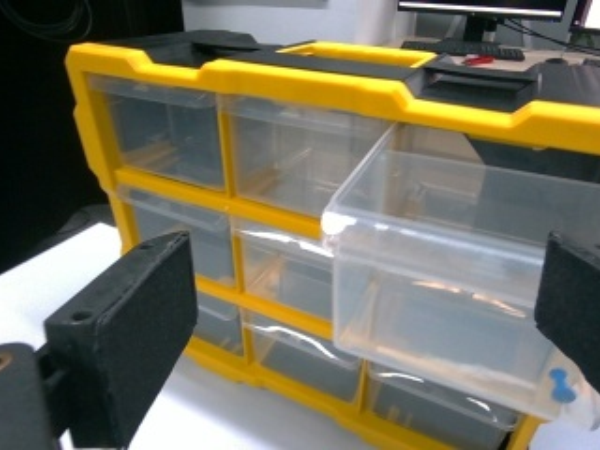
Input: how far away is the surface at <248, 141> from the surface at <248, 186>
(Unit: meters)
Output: 0.036 m
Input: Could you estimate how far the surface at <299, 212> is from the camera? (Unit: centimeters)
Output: 29.3 cm
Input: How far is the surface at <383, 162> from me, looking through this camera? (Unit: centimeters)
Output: 20.1 cm
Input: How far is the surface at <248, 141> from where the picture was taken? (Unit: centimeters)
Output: 28.5 cm
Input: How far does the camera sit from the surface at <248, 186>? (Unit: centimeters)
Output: 30.5 cm
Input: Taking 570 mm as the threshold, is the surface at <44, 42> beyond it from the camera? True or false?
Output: True
